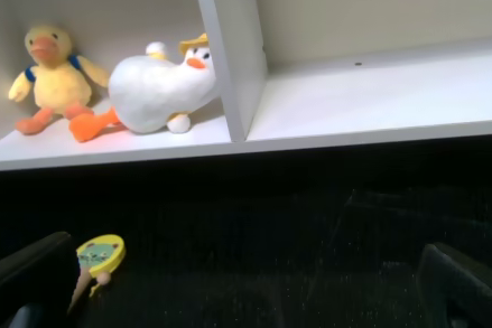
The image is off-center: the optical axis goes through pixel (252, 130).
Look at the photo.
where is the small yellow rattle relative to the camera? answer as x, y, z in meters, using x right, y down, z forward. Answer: (-0.141, 0.117, 0.334)
